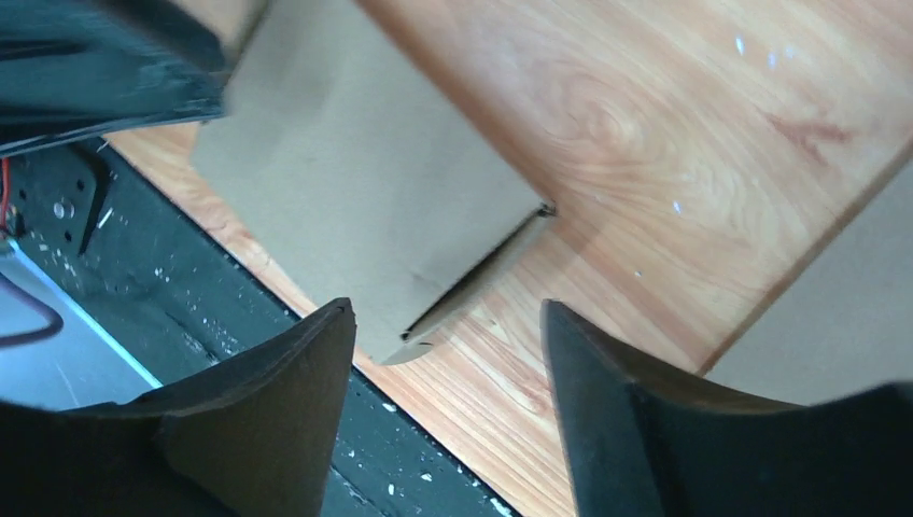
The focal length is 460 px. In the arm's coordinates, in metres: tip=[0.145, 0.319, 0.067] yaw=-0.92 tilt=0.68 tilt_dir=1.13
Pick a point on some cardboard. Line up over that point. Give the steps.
Cardboard: pixel (375, 194)
Spot straight below the gripper: (465, 282)
Offset right in the image ≈ -0.036 m
Offset up in the image ≈ 0.032 m
Image right, in the arm's axes = (cos(yaw), sin(yaw)) = (cos(-0.92), sin(-0.92)) = (0.606, -0.796)
Image up, in the arm's axes = (-sin(yaw), cos(yaw)) = (0.796, 0.606)
Move = offset right × image right + offset up × image up = -0.036 × (0.606, -0.796) + 0.032 × (0.796, 0.606) = (0.004, 0.048) m
Target = tip + move = (0.145, 0.319) + (0.004, 0.048) = (0.149, 0.367) m
Distance to move = √(0.004² + 0.048²) = 0.048 m
Lined up before the move (within 0.02 m)? 0.048 ≥ 0.02, so no
